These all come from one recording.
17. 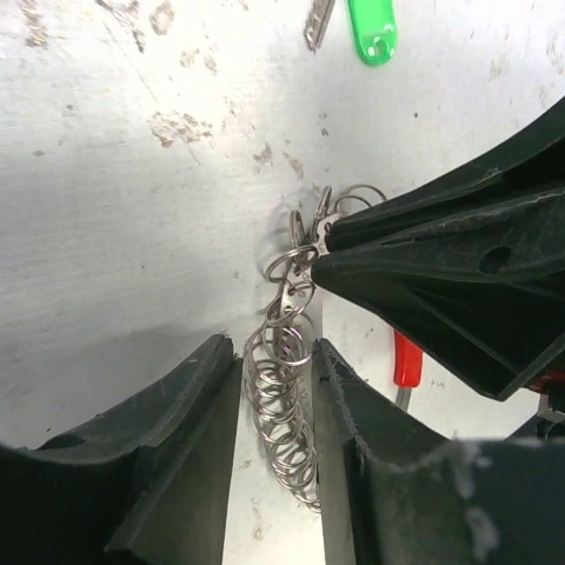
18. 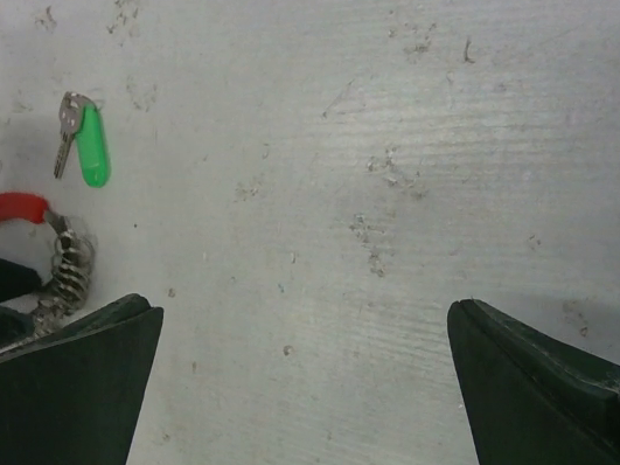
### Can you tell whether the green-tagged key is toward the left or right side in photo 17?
right

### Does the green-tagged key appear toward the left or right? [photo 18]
left

